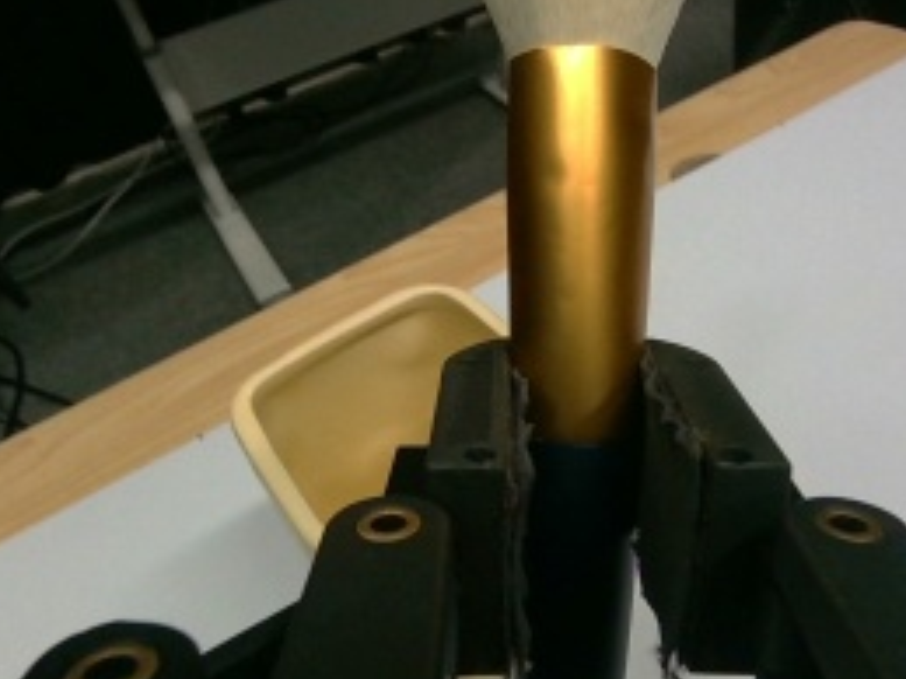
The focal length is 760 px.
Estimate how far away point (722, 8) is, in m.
2.120
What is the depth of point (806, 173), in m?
0.451
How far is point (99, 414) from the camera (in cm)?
42.4
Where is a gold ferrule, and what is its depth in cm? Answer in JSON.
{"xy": [582, 89], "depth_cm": 8.0}
